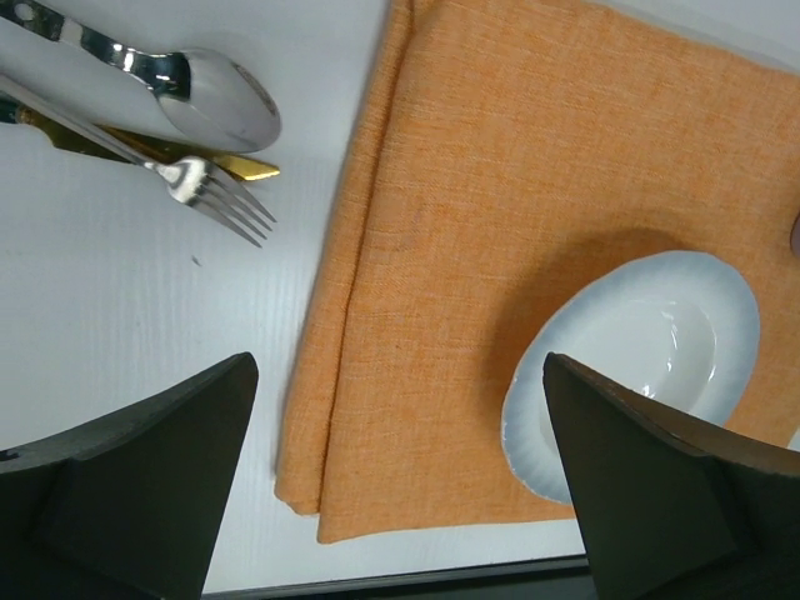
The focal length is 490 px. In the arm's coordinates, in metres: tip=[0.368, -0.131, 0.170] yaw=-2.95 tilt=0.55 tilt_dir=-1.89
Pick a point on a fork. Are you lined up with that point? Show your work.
Fork: at (198, 184)
Spot straight below the gripper: (326, 238)
Error right in the picture ≈ -0.064 m
Error up in the picture ≈ 0.034 m
Picture right, in the arm's axes = (cos(yaw), sin(yaw)) = (cos(-2.95), sin(-2.95)) = (-0.982, -0.190)
Picture up, in the arm's axes = (-sin(yaw), cos(yaw)) = (0.190, -0.982)
Move = error right × picture right + error up × picture up = -0.064 × (-0.982, -0.190) + 0.034 × (0.190, -0.982) = (0.069, -0.021) m
Target = tip + move = (0.368, -0.131) + (0.069, -0.021) = (0.437, -0.152) m
Distance to move = √(0.069² + (-0.021)²) = 0.072 m
Lined up (within 0.02 m)? 0.072 ≥ 0.02, so no
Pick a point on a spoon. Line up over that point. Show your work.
Spoon: at (215, 103)
Spot straight below the gripper: (326, 238)
Error right in the picture ≈ -0.048 m
Error up in the picture ≈ 0.073 m
Picture right, in the arm's axes = (cos(yaw), sin(yaw)) = (cos(-2.95), sin(-2.95)) = (-0.982, -0.190)
Picture up, in the arm's axes = (-sin(yaw), cos(yaw)) = (0.190, -0.982)
Move = error right × picture right + error up × picture up = -0.048 × (-0.982, -0.190) + 0.073 × (0.190, -0.982) = (0.061, -0.063) m
Target = tip + move = (0.368, -0.131) + (0.061, -0.063) = (0.429, -0.194) m
Distance to move = √(0.061² + (-0.063)²) = 0.088 m
Lined up before the move (within 0.02 m)? 0.088 ≥ 0.02, so no
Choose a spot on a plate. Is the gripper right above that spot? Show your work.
Plate: at (668, 325)
Spot straight below the gripper: (326, 238)
Error right in the picture ≈ 0.246 m
Error up in the picture ≈ -0.082 m
Picture right, in the arm's axes = (cos(yaw), sin(yaw)) = (cos(-2.95), sin(-2.95)) = (-0.982, -0.190)
Picture up, in the arm's axes = (-sin(yaw), cos(yaw)) = (0.190, -0.982)
Move = error right × picture right + error up × picture up = 0.246 × (-0.982, -0.190) + (-0.082) × (0.190, -0.982) = (-0.257, 0.034) m
Target = tip + move = (0.368, -0.131) + (-0.257, 0.034) = (0.111, -0.097) m
Distance to move = √((-0.257)² + 0.034²) = 0.259 m
Lined up (within 0.02 m)? 0.259 ≥ 0.02, so no
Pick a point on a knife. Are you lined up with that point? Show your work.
Knife: at (165, 150)
Spot straight below the gripper: (326, 238)
Error right in the picture ≈ -0.076 m
Error up in the picture ≈ 0.051 m
Picture right, in the arm's axes = (cos(yaw), sin(yaw)) = (cos(-2.95), sin(-2.95)) = (-0.982, -0.190)
Picture up, in the arm's axes = (-sin(yaw), cos(yaw)) = (0.190, -0.982)
Move = error right × picture right + error up × picture up = -0.076 × (-0.982, -0.190) + 0.051 × (0.190, -0.982) = (0.084, -0.036) m
Target = tip + move = (0.368, -0.131) + (0.084, -0.036) = (0.452, -0.167) m
Distance to move = √(0.084² + (-0.036)²) = 0.091 m
Lined up (within 0.02 m)? 0.091 ≥ 0.02, so no
